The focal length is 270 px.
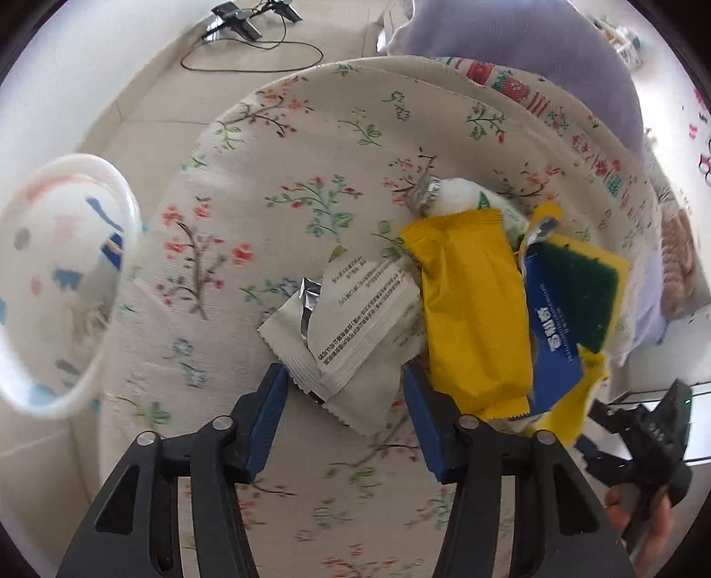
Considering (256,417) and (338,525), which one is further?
(338,525)

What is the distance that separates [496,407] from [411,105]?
19.5 cm

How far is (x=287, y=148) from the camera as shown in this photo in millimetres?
151

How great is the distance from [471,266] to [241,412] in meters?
0.125

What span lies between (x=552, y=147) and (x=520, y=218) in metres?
0.066

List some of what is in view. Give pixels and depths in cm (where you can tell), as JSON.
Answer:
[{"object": "lilac cloth-covered seat", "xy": [525, 40]}, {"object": "white bottle", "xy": [453, 195], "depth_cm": 15.8}, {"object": "patterned liner", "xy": [61, 284]}, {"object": "yellow packet", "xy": [470, 311], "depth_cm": 12.8}, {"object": "floral tablecloth", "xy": [284, 160], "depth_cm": 14.9}, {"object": "torn white wrapper", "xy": [355, 329], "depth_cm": 12.7}]

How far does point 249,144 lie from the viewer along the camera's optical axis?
0.142m

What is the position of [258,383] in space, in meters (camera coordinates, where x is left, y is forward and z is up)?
(0.043, 0.123, -0.040)

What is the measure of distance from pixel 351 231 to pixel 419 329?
2.68 inches

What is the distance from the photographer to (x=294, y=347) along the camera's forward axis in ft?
0.407

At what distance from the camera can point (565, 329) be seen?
132mm

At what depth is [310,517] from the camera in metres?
0.115

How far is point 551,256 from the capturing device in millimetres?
139

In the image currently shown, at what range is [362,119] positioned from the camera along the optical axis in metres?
0.167

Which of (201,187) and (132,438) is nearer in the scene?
(132,438)

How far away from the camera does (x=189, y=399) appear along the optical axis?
0.108 metres

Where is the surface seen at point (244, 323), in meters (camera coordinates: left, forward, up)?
(0.050, 0.125, -0.011)
